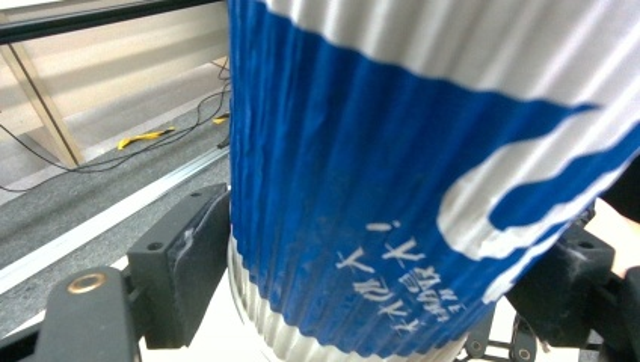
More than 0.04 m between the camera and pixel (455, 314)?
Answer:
yep
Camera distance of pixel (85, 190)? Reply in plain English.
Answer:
That's 1.379 m.
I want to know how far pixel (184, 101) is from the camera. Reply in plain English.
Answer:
It's about 1.971 m away.
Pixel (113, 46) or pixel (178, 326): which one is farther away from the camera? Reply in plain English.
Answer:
Farther: pixel (113, 46)
